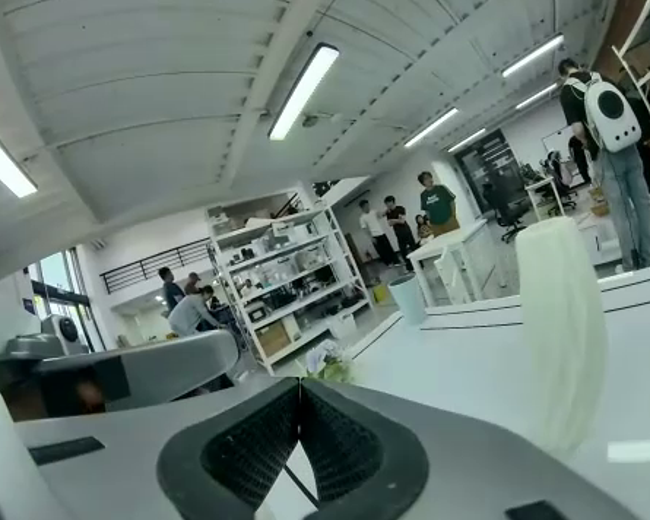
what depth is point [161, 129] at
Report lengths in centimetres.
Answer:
167.1
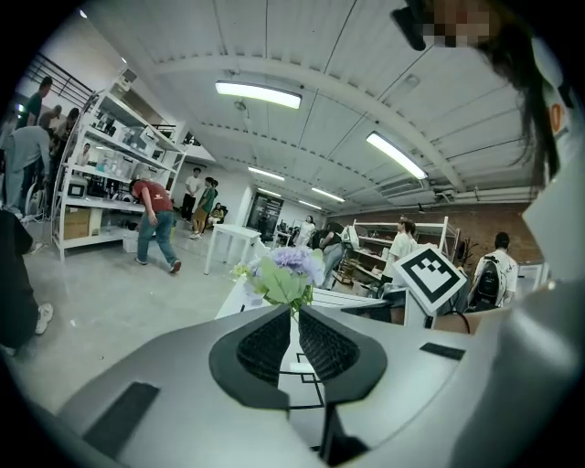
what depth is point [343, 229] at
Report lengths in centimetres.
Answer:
214.4
